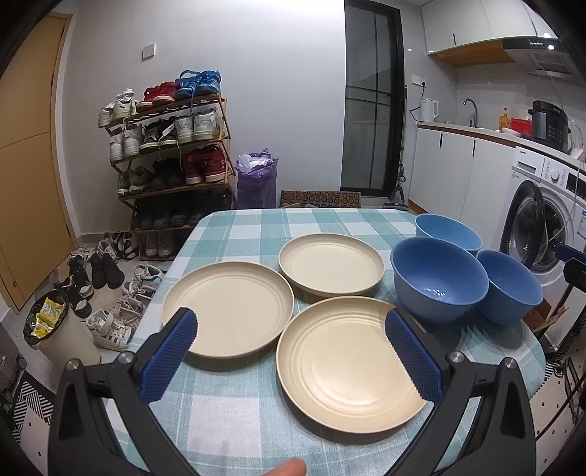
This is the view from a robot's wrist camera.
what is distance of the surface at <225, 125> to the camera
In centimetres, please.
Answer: 102.2 cm.
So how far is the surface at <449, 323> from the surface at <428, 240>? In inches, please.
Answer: 5.9 in.
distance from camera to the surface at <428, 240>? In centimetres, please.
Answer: 34.5 cm.
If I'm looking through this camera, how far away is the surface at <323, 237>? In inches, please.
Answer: 19.3 in.
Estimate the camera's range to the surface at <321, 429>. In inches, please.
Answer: 6.7 in.
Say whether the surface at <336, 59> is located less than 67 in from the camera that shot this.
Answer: Yes.
